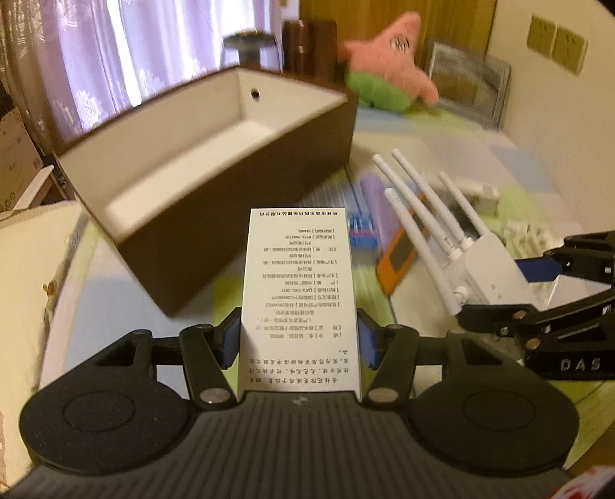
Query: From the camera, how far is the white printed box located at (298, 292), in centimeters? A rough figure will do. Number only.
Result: 14
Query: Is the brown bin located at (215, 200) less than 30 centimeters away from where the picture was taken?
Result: yes
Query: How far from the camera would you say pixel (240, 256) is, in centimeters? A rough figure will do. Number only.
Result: 31
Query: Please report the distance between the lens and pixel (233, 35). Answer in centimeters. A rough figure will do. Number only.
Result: 43
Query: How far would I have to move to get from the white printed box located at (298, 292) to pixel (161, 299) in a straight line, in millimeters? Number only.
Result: 154
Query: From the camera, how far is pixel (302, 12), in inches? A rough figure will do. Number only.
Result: 18
